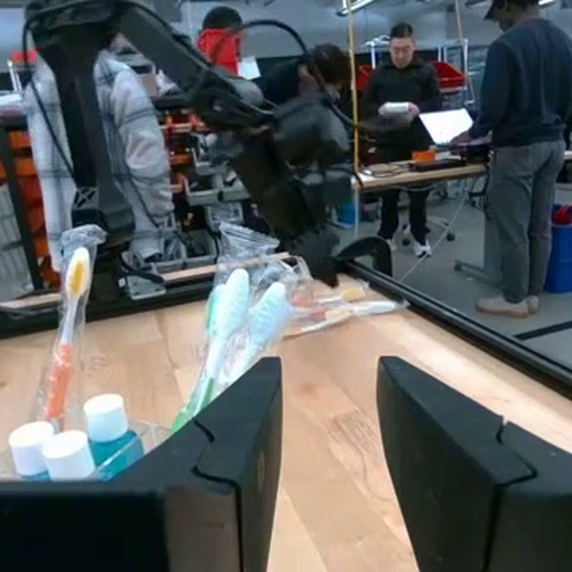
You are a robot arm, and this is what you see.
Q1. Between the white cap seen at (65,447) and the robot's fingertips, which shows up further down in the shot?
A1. the white cap seen at (65,447)

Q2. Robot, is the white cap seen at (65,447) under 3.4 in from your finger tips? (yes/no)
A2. no

